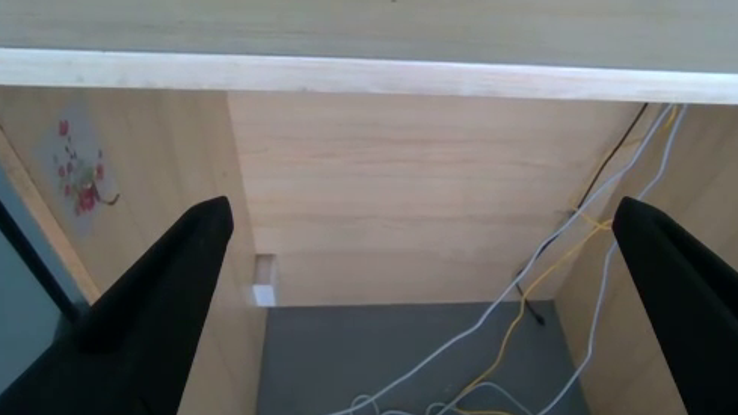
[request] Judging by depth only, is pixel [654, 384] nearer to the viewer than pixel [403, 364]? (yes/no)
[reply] yes
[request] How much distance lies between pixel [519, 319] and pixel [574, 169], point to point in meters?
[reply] 0.49
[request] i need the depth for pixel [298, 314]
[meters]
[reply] 1.35
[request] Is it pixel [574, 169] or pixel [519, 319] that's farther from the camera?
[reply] pixel [519, 319]
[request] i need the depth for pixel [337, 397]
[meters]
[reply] 1.20
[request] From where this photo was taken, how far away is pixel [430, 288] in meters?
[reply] 1.33
